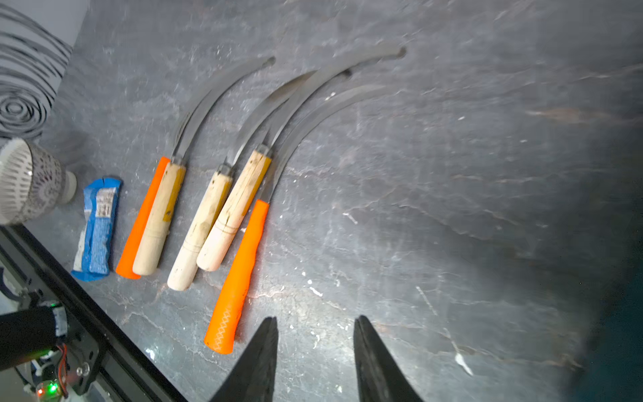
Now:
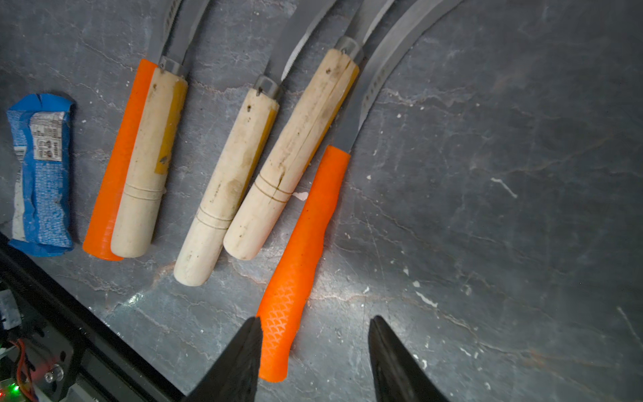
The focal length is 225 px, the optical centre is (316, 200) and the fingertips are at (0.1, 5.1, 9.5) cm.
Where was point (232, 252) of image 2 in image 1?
[201, 265]
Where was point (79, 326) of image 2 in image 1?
[104, 332]
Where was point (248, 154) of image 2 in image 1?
[212, 207]
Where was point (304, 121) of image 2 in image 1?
[239, 188]
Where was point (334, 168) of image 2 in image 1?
[259, 212]
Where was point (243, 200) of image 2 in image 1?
[209, 234]
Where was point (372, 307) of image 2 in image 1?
[286, 300]
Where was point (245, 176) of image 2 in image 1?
[211, 219]
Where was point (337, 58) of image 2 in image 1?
[255, 155]
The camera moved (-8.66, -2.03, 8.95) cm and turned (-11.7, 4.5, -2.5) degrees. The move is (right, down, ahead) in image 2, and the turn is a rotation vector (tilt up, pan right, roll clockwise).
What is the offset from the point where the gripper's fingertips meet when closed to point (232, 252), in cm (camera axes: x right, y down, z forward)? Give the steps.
Match in image 1: (201, 265)
Lens distortion: small
Without the rotation = (201, 265) rotated by (11.7, -4.5, 2.5) degrees = (181, 214)
Shift in x = 181 - 232 = -51 px
Pixels from centre = 181 - 316 = -135 px
Depth = (focal length * move right - pixels from centre * move ahead) / shift = (225 * (-8.66) - (-135) * 8.95) / (-51) = (-1948.5 - (-1208.25)) / (-51) = -740.25 / (-51) = 14.5 cm
Right of the camera ~ -5.4 cm
Down from the camera ~ 3.1 cm
From the fingertips = (right, down, depth) - fingertips = (-5.4, 3.1, 14.5) - (0.1, 5.1, 9.5) = (-5.5, -2.0, 5.0) cm
Between the fingers? no
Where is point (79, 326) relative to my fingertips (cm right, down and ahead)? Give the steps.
Match in image 1: (104, 332)
Lens distortion: small
Without the rotation = (104, 332) rotated by (11.7, -4.5, 2.5) degrees = (85, 274)
Shift in y = 274 - 326 = -52 px
Pixels from centre = 274 - 200 = 74 px
Depth = (focal length * move down - pixels from centre * move ahead) / shift = (225 * (-2.03) - 74 * 8.95) / (-52) = (-456.75 - 662.3) / (-52) = -1119.05 / (-52) = 21.5 cm
Right of the camera ~ -22.6 cm
Down from the camera ~ 11.2 cm
From the fingertips = (right, down, depth) - fingertips = (-22.6, 11.2, 21.5) - (0.1, 5.1, 9.5) = (-22.7, 6.1, 12.0) cm
Between the fingers? no
